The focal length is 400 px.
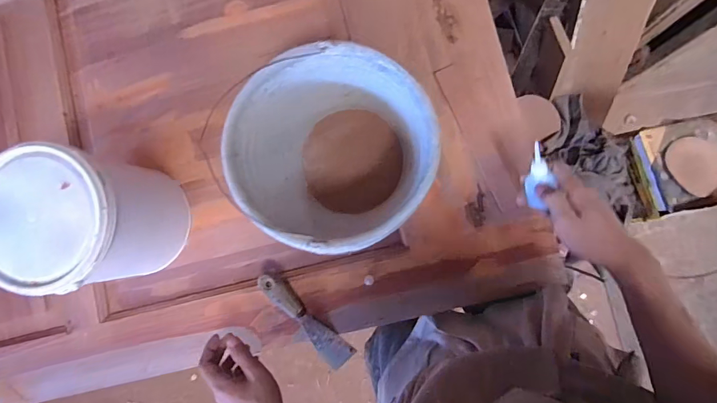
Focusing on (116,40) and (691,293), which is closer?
(116,40)

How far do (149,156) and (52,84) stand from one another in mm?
227

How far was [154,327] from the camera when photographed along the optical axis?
65.8 centimetres

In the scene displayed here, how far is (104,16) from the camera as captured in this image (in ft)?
2.358

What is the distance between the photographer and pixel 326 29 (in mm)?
651

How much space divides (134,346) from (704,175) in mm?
920

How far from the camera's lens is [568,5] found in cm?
77.9

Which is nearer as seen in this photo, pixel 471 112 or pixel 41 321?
pixel 471 112

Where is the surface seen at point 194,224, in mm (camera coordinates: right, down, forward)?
(-269, 38, 654)

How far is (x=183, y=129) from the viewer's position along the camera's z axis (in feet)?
2.253

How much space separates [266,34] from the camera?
671 mm

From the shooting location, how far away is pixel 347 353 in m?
0.606

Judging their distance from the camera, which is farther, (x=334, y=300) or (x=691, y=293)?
(x=691, y=293)

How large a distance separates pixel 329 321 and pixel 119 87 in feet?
1.765

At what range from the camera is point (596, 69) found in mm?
830

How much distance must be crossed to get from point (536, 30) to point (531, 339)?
684 millimetres

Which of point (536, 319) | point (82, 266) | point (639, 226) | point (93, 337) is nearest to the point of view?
point (82, 266)

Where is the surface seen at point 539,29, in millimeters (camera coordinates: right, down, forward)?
(390, -371, 861)

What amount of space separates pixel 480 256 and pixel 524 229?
74mm

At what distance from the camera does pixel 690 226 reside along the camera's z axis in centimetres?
144.4

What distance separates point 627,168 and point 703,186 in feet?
0.329

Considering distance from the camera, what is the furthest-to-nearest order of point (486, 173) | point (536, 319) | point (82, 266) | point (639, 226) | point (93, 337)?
point (639, 226), point (93, 337), point (486, 173), point (536, 319), point (82, 266)

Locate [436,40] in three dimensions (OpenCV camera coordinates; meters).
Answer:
(0.121, -0.249, 0.618)
